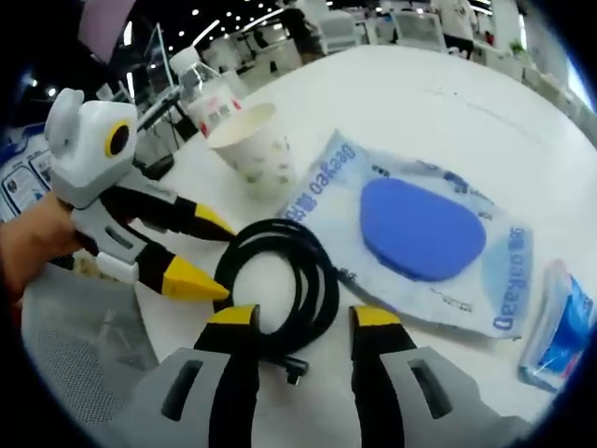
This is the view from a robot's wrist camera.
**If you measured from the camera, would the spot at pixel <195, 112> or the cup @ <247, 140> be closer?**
cup @ <247, 140>

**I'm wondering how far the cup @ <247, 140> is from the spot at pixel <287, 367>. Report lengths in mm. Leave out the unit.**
158

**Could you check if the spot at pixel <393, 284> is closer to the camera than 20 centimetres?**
Yes

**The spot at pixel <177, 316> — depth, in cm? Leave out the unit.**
15.5

